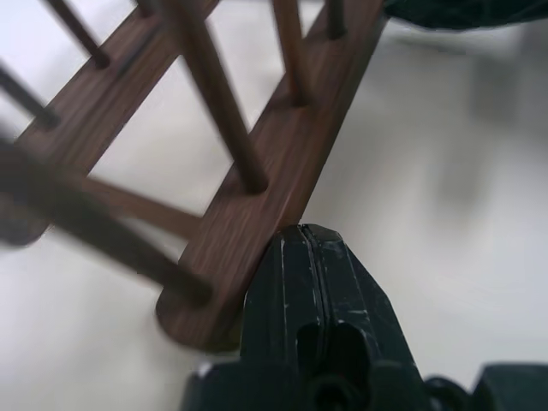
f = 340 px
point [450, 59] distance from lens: 0.138 metres
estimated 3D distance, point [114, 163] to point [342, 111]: 0.097 metres
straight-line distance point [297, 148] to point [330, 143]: 0.026 metres
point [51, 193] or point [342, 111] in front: Point [51, 193]
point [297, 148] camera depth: 0.104 metres
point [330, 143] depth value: 0.125 metres
